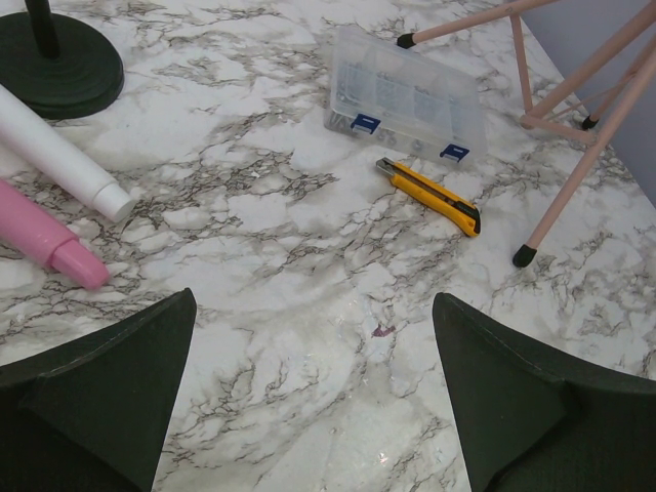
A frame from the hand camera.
[request] Estimate how much forward motion is left before the fingertips come level with the round-based mic holder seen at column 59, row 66. (in centimetres) Answer in JSON.
[reply] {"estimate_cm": 27.3}
[request] How far left/right must the TCP travel to sit in line with the round-based mic holder (centimetres)? Answer in JSON. Use signs: + is left.
[reply] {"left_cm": 23.5}
